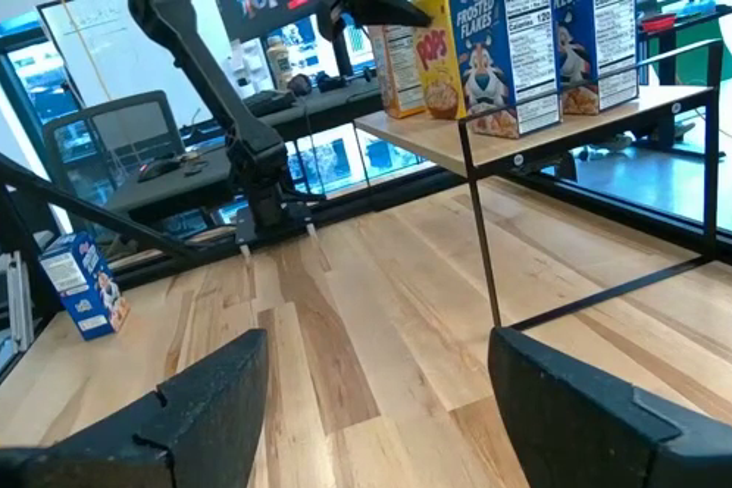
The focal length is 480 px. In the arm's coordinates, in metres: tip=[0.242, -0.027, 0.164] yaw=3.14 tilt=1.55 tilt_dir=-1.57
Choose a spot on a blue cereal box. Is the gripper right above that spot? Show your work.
Blue cereal box: at (597, 30)
Spot straight below the gripper: below the image
Error right in the image ≈ 0.192 m
Error up in the image ≈ 0.289 m
Image right, in the arm's axes = (cos(yaw), sin(yaw)) = (cos(3.14), sin(3.14)) = (-1.000, 0.002)
Image up, in the arm's axes = (-sin(yaw), cos(yaw)) = (-0.002, -1.000)
Move = error right · image right + error up · image up = 0.192 · (-1.000, 0.002) + 0.289 · (-0.002, -1.000) = (-0.193, -0.289) m
Target = tip + move = (0.242, -0.027) + (-0.193, -0.289) = (0.049, -0.316) m
Length of the move = √((-0.193)² + (-0.289)²) = 0.348 m
Lined up (within 0.02 m)? 0.348 ≥ 0.02, so no
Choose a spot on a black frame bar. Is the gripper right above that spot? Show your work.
Black frame bar: at (704, 100)
Spot straight below the gripper: below the image
Error right in the image ≈ 0.262 m
Error up in the image ≈ 0.280 m
Image right, in the arm's axes = (cos(yaw), sin(yaw)) = (cos(3.14), sin(3.14)) = (-1.000, 0.002)
Image up, in the arm's axes = (-sin(yaw), cos(yaw)) = (-0.002, -1.000)
Move = error right · image right + error up · image up = 0.262 · (-1.000, 0.002) + 0.280 · (-0.002, -1.000) = (-0.263, -0.279) m
Target = tip + move = (0.242, -0.027) + (-0.263, -0.279) = (-0.021, -0.306) m
Length of the move = √((-0.263)² + (-0.279)²) = 0.383 m
Lined up (within 0.02 m)? 0.383 ≥ 0.02, so no
